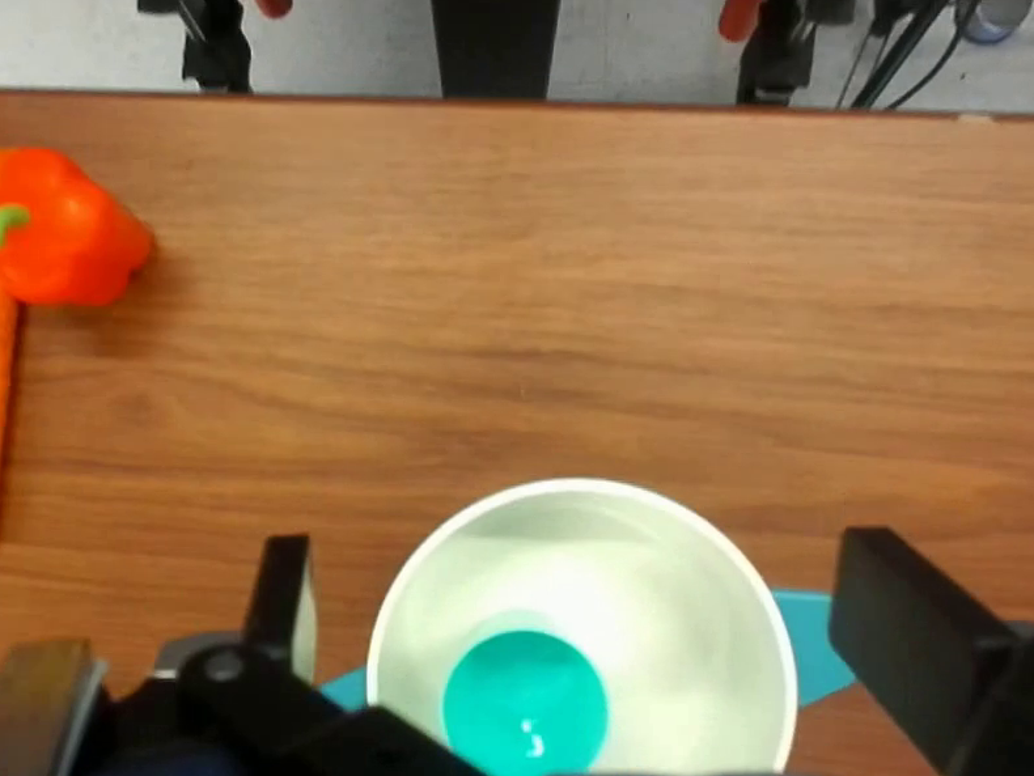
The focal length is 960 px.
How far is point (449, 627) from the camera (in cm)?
35.3
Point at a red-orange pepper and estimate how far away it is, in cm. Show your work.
Pixel: (59, 238)
Endpoints: (6, 291), (99, 185)
Apparent size = sqrt((99 - 6)**2 + (291 - 185)**2) = 141 px
True size ~ 4.6 cm
Depth = focal length * true size / apparent size = 960 * 4.6 / 141 = 31.3 cm
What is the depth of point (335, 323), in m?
0.360
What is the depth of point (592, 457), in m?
0.349
